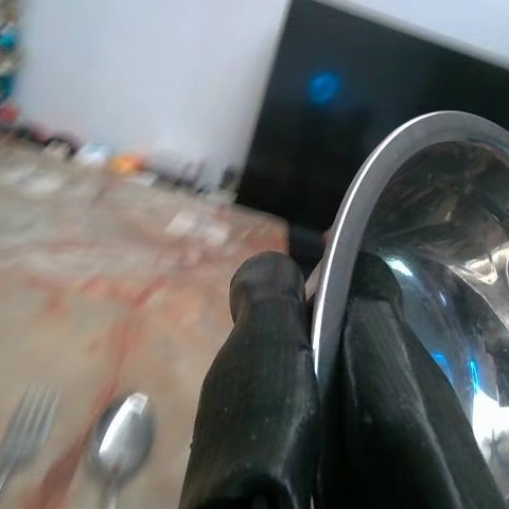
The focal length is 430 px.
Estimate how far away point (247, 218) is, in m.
0.848
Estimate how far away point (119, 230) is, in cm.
59.9
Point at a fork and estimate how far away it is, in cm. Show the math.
Pixel: (21, 426)
Opposite edges: (1, 441), (33, 458)
Size in the image = √((33 − 1)² + (458 − 441)²) = 36 px
True size ≈ 2.3 cm
Depth = focal length × true size ÷ size in the image = 430 × 2.3 ÷ 36 = 27.5 cm
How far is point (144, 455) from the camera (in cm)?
27.7
